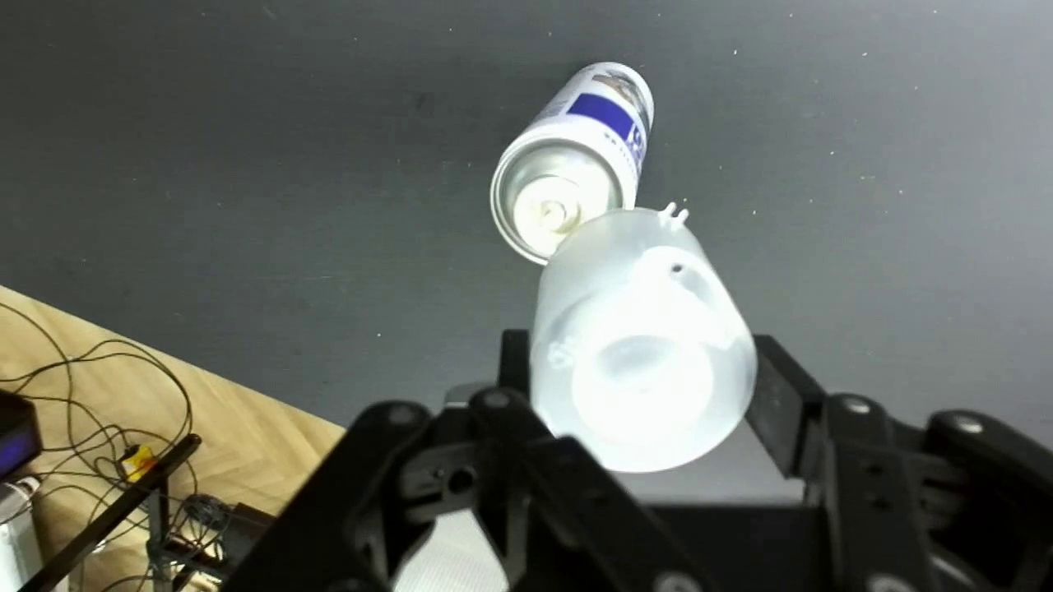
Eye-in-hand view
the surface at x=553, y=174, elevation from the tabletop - 18.3 centimeters
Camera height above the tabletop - 40.4 centimeters
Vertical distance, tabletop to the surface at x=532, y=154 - 17.4 centimeters
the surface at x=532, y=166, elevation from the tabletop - 17.9 centimeters
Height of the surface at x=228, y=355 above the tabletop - 0.0 centimeters
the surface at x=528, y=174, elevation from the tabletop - 18.2 centimeters
